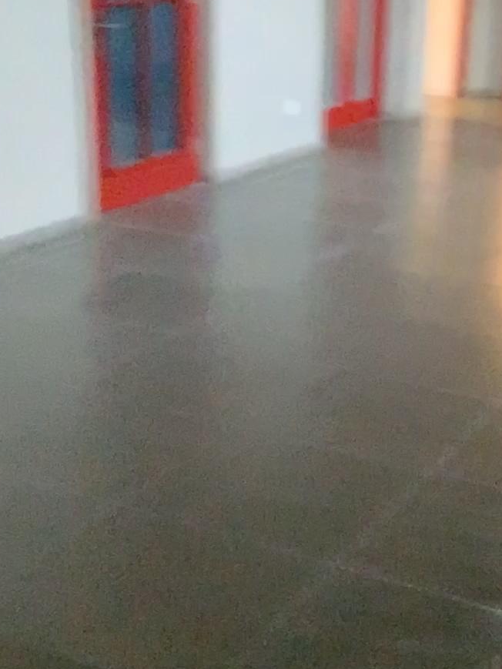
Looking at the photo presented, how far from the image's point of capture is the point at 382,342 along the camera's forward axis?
4.82 m

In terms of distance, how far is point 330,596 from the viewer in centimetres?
306

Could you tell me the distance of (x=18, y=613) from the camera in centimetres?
297

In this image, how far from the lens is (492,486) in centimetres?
362

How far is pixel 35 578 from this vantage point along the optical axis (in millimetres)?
3121

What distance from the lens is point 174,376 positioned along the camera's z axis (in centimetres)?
445

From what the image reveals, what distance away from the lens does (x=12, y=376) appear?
14.5 ft

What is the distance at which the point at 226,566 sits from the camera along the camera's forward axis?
10.5 ft
